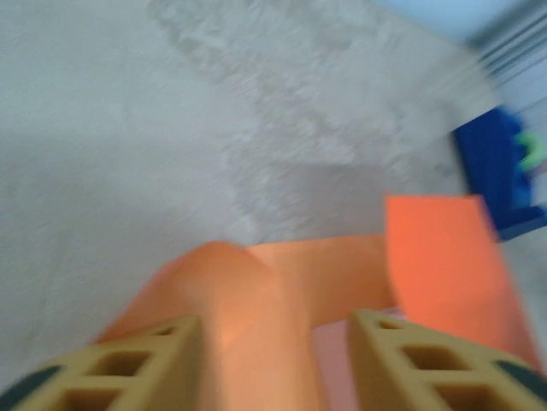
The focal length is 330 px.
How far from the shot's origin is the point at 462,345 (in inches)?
2.71

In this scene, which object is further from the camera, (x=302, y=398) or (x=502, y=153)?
(x=502, y=153)

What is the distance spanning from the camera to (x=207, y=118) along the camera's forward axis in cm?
24.0

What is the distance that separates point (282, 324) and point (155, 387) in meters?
0.161

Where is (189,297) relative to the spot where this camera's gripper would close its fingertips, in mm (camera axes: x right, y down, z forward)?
(-44, 16, 85)

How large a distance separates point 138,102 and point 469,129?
40.7 centimetres

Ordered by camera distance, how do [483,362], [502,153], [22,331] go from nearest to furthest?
[483,362] → [22,331] → [502,153]

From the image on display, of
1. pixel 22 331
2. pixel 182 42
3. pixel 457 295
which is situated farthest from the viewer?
pixel 182 42

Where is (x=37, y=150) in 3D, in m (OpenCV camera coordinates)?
(-0.122, -0.028, 0.172)

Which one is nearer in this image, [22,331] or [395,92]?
[22,331]

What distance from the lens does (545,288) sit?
0.446m

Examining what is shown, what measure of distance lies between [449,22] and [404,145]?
450 millimetres

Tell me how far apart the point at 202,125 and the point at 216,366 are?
0.155 meters

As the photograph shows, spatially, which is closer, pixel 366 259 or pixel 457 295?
pixel 457 295

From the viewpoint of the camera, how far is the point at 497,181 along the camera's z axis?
15.40 inches

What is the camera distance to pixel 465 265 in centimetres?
21.0

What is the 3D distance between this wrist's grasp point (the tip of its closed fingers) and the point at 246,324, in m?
0.110

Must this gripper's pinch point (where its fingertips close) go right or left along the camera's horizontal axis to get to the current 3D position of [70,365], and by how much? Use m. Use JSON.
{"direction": "left", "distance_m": 0.040}

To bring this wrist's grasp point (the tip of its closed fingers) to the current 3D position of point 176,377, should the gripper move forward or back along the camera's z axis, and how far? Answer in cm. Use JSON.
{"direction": "back", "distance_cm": 2.2}

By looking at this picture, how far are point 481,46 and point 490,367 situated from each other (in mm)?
859

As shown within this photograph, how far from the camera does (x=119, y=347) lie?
0.072 meters

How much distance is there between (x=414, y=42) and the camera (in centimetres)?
51.1

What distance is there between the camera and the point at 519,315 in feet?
0.723

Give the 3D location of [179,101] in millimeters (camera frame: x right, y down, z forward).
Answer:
(-64, -71, 232)

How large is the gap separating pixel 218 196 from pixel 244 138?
56 mm

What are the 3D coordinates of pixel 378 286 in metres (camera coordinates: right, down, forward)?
(0.089, 0.068, 0.273)

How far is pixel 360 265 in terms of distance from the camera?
0.888 ft
